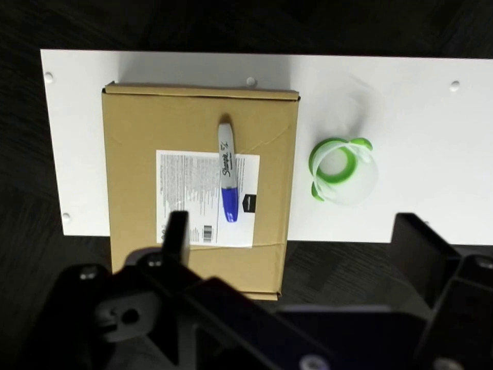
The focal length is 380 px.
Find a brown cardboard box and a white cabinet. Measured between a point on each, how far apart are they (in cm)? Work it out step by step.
Brown cardboard box: pixel (275, 195), depth: about 52.0 cm
White cabinet: pixel (444, 164), depth: about 59.7 cm
Difference in the image plane: about 28.3 cm
Depth difference = 59.7 - 52.0 = 7.7 cm
Total distance = sqrt(difference in the image plane^2 + depth difference^2) = sqrt(28.3^2 + 7.7^2) = 29.3 cm
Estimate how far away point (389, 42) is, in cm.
111.1
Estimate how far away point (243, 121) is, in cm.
48.7
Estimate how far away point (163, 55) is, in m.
0.545
